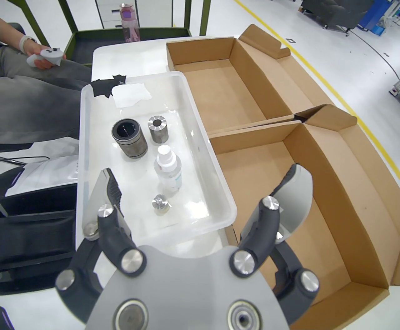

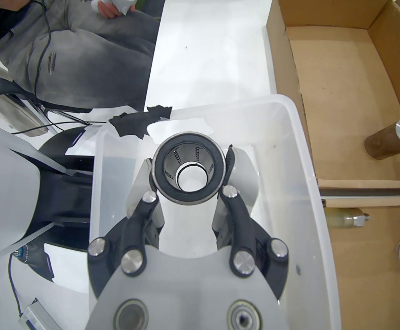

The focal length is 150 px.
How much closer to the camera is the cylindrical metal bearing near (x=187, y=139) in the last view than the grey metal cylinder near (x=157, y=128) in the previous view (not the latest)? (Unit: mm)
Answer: 189 millimeters
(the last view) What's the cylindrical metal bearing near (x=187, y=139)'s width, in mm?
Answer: 50 millimeters
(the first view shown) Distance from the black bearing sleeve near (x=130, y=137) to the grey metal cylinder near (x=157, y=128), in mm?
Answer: 59 millimeters
